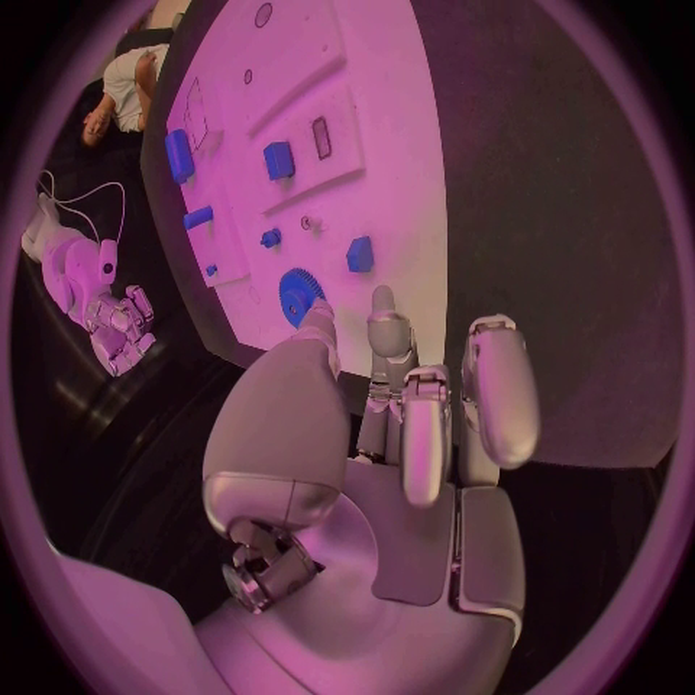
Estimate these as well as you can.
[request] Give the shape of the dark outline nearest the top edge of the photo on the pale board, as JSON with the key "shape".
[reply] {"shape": "oval"}
[request] I'd like the distance from the camera to point <442, 197>.
[reply] It's about 10.7 cm away.
[request] Point <257, 319> and point <361, 293>: which is further from the camera?
[reply] Probably point <257, 319>.
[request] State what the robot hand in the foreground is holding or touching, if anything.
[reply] The tip of its thumb appears to be touching the blue gear.
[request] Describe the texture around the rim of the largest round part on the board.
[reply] Its rim is lined with many small, evenly spaced teeth.
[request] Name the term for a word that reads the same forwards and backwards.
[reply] A palindrome
[request] Please tell me the depth of the gear at <301, 294> as seen from the camera.
[reply] 18.9 cm, roughly.
